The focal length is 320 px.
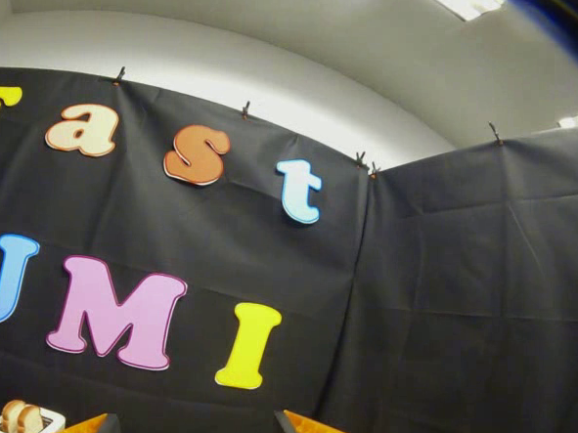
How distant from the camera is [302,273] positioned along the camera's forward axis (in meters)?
1.091

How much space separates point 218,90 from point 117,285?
41.04 inches

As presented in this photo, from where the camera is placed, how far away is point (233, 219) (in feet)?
3.346

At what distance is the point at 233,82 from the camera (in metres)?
1.368

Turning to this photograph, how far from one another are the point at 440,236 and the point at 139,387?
1154 mm

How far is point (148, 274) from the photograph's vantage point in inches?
31.71

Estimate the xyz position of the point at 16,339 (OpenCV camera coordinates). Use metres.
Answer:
(-0.716, 0.352, 0.538)

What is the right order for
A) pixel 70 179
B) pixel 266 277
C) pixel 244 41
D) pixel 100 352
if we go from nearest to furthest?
pixel 100 352, pixel 70 179, pixel 266 277, pixel 244 41

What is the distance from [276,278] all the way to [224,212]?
29.8 cm

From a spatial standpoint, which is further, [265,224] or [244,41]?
[244,41]

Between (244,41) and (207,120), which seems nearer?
(207,120)

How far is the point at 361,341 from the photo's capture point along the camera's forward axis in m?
1.047

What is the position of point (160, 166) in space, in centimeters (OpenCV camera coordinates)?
(-40.0, -19.6, 95.1)

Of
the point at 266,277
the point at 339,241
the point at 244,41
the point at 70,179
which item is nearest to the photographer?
the point at 70,179

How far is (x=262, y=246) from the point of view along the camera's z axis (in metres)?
1.042

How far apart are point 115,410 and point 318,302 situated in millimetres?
783

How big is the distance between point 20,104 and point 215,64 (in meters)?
0.930

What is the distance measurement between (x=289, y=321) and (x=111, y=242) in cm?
63.5

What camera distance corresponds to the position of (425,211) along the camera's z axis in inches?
46.67

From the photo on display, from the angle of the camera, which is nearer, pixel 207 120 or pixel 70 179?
pixel 70 179

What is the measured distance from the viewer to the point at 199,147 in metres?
1.050

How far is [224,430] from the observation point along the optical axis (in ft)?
2.442

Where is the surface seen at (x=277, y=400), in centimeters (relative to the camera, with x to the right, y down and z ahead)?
(0.0, 67.2, 87.3)
